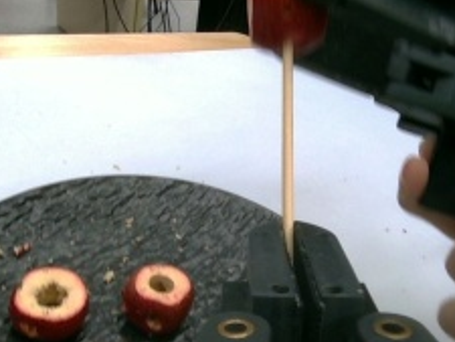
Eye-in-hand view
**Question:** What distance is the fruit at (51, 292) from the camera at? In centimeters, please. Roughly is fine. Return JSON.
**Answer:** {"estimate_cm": 18}

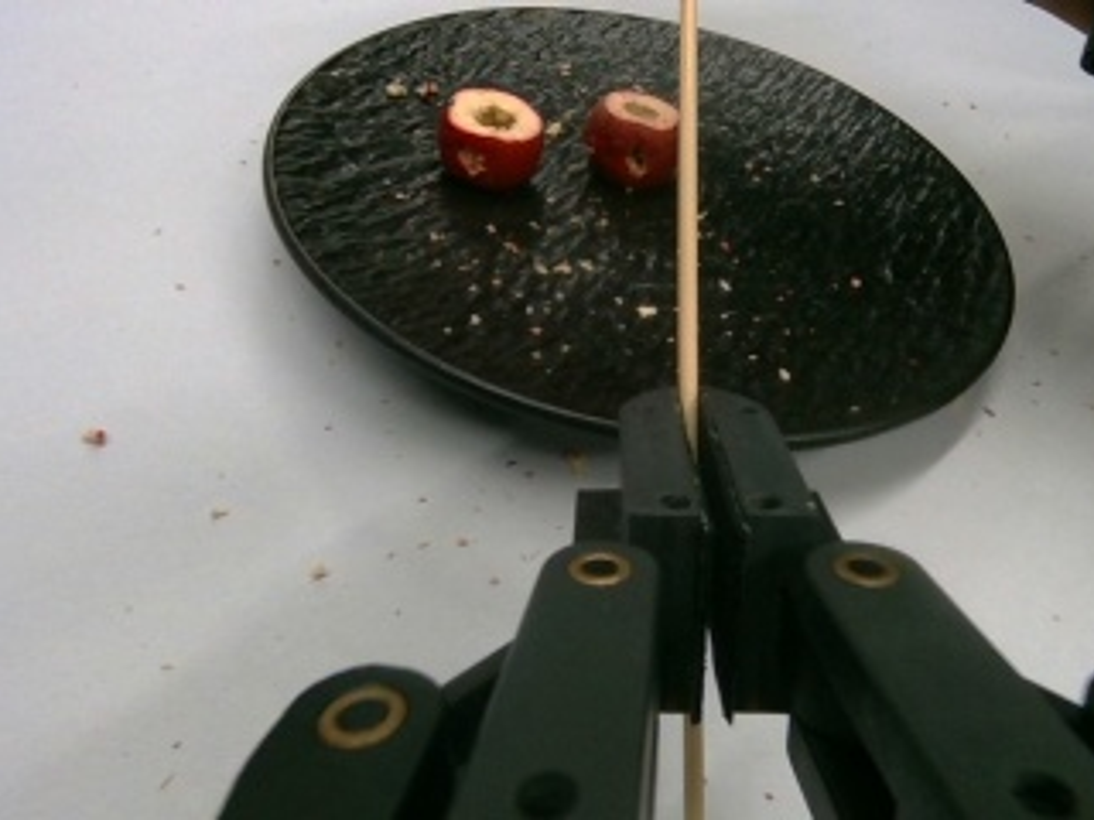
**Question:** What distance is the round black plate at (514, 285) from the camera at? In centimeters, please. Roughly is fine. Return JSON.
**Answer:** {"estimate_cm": 18}

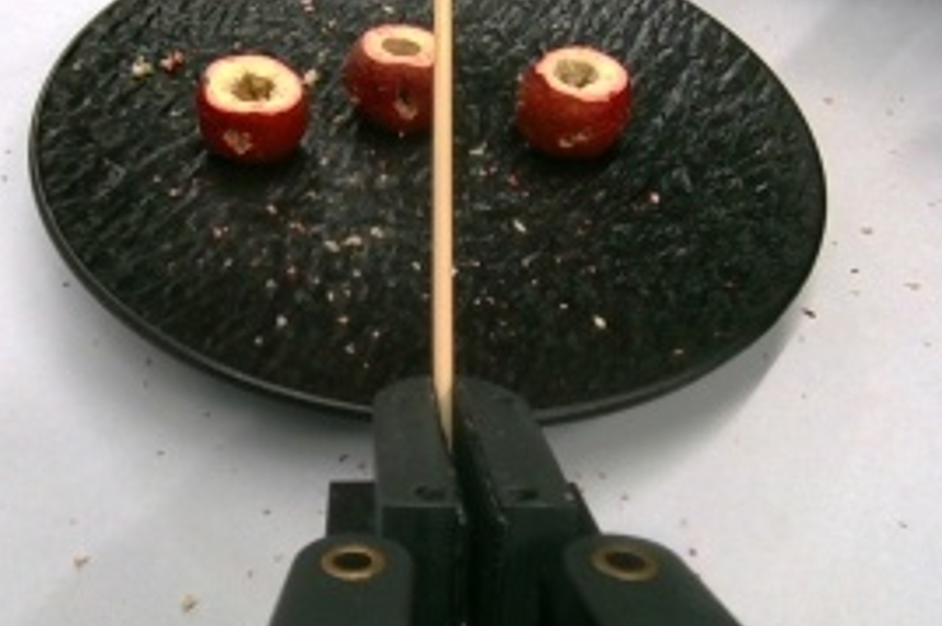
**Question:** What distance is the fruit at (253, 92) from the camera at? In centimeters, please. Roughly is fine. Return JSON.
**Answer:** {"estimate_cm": 21}

